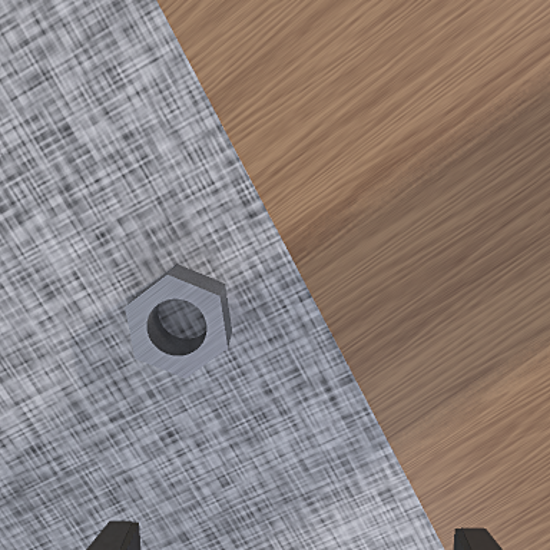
Gripper vs the surface at x=320, y=60 in the camera picture: move up or move down to point straight at it?
up
What's the horizontal offset of the nut seen at x=169, y=345 from the tool tip in this view in inches?
left by 2.1
Are my fingertips within 2 inches of the surface at x=351, y=350? Return a boolean.
False
How much more must the gripper move forward for its fingers to be level with the nut seen at x=169, y=345 in inches? Leave out the unit.
4.8
